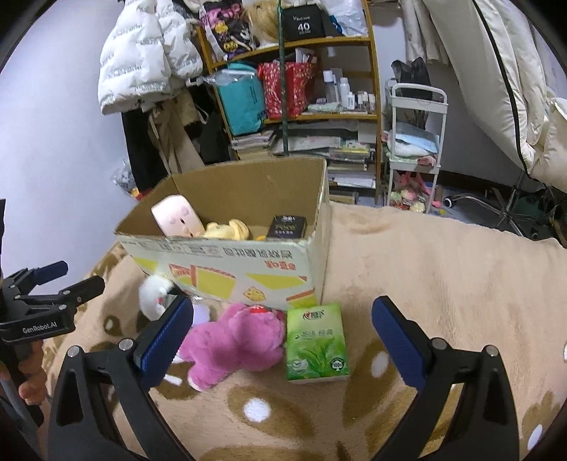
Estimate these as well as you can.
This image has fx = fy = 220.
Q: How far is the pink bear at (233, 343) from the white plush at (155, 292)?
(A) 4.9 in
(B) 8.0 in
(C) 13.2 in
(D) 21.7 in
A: A
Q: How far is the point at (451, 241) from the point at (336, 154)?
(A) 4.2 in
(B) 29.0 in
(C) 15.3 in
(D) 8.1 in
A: B
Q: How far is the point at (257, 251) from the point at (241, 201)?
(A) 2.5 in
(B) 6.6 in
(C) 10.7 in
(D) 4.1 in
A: B
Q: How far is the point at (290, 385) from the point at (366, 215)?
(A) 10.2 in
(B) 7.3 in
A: A
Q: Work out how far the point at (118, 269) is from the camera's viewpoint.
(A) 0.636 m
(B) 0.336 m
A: B
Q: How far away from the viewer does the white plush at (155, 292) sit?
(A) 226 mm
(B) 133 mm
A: A
